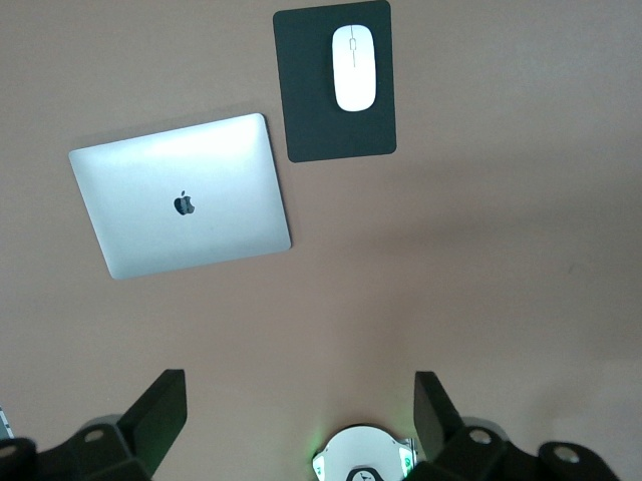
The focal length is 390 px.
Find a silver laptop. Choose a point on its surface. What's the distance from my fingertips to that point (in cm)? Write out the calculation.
Where the fingertips would meet: pixel (299, 391), depth ≈ 16.4 cm
Silver laptop: pixel (184, 197), depth ≈ 59.8 cm
Ahead = object depth − fingertip depth = 59.8 − 16.4 = 43.4 cm
Right of the fingertips ≈ -20.6 cm
Down from the fingertips ≈ -13.5 cm
Distance = √(ahead² + right² + down²) = √(43.4² + (-20.6)² + (-13.5)²) = 49.9 cm
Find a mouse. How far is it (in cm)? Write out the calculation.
Position in the image: (353, 44)
Edge pixels: (333, 69), (375, 67)
Apparent size = √((375 − 333)² + (69 − 67)²) = 42 px
True size ≈ 5.8 cm
Distance from the camera = focal length × true size ÷ apparent size = 390 × 5.8 ÷ 42 = 53.9 cm
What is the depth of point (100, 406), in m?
0.709
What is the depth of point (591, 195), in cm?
60.4
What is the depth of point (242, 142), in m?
0.575
